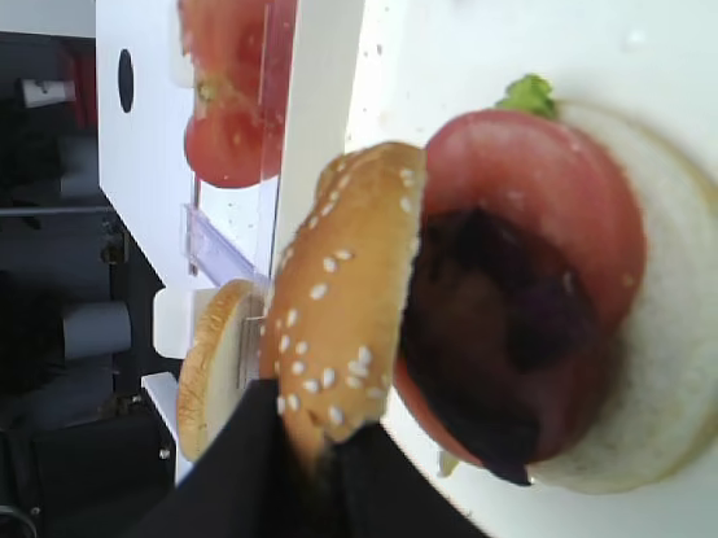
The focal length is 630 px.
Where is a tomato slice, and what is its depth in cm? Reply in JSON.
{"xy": [239, 8], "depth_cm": 25.3}
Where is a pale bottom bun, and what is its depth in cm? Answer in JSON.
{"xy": [209, 394], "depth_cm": 26.4}
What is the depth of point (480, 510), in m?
0.203
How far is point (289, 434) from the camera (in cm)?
9.6
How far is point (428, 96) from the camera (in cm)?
21.0
